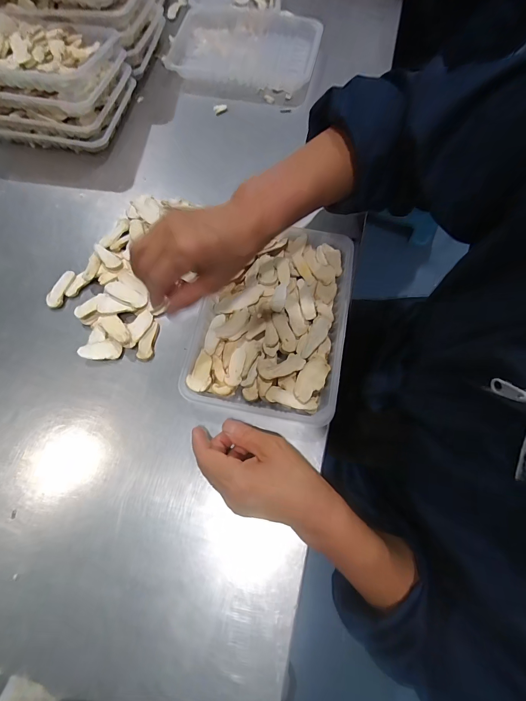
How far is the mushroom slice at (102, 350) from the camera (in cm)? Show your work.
Edges: (77, 351), (122, 349)
True size ≈ 5.1 cm
Apparent size = √((122 - 77)² + (351 - 349)²) = 45 px
Focal length ≈ 320 px
Distance = focal length · true size / apparent size = 320 · 5.1 / 45 = 36.3 cm
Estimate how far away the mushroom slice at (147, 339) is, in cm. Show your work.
Edges: (155, 320), (145, 361)
True size ≈ 4.8 cm
Apparent size = √((155 - 145)² + (361 - 320)²) = 42 px
Distance = focal length · true size / apparent size = 320 · 4.8 / 42 = 36.6 cm
